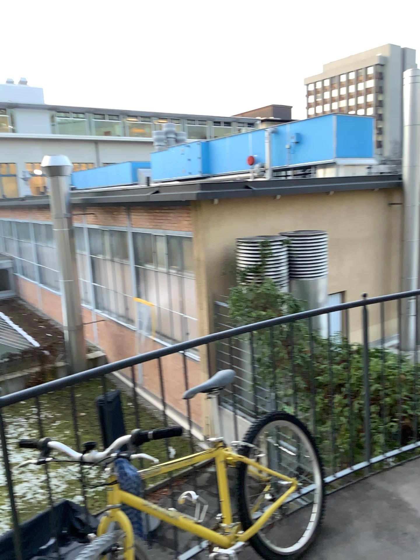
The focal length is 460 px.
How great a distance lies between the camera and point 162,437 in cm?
143

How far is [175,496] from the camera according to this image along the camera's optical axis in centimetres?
191

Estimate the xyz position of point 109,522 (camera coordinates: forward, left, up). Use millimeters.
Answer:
(1524, 328, -818)

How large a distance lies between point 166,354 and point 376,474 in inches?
60.6

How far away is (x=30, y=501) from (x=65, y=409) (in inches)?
12.1

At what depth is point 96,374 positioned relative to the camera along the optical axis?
5.74 feet

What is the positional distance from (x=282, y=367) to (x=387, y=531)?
902 mm

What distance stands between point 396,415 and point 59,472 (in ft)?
6.61

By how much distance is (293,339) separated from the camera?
234cm

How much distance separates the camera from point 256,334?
87.2 inches

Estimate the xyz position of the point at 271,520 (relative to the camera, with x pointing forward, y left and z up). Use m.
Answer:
(2.22, -0.30, -1.18)

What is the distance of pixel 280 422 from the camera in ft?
7.39

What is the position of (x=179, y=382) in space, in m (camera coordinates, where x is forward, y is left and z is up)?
(1.96, 0.13, -0.46)

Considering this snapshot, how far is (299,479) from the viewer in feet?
7.18

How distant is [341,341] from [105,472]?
140 cm

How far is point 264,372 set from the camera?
2.26 metres

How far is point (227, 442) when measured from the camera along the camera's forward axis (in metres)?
1.98
